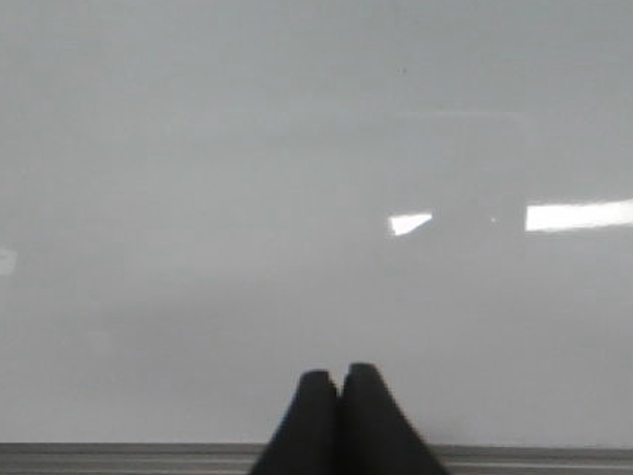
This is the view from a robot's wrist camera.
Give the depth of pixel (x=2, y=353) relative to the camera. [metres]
0.211 m
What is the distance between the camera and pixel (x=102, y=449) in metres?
0.201 m
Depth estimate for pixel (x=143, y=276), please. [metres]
0.201 m
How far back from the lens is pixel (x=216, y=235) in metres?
0.196 m
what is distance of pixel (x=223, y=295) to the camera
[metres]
0.198 m
